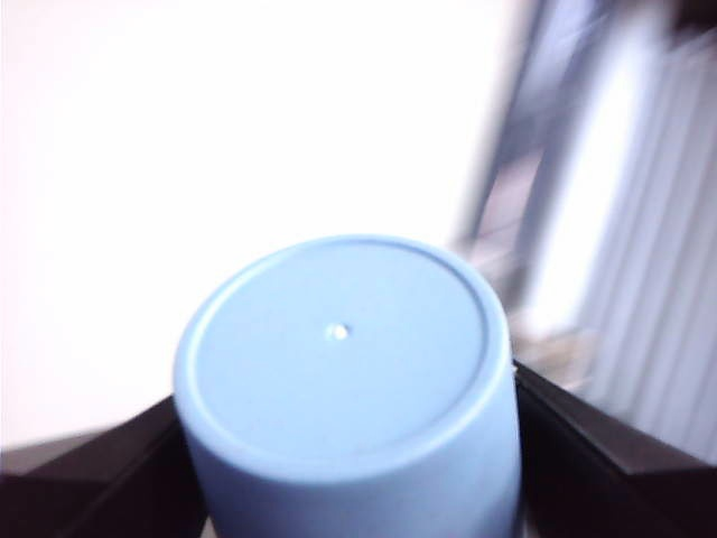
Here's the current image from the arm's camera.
greater camera distance (the spot at pixel 475,469, the spot at pixel 287,105): the spot at pixel 287,105
which farther the blue cup located at 342,382 vs the spot at pixel 340,177: the spot at pixel 340,177
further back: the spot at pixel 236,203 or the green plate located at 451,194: not found
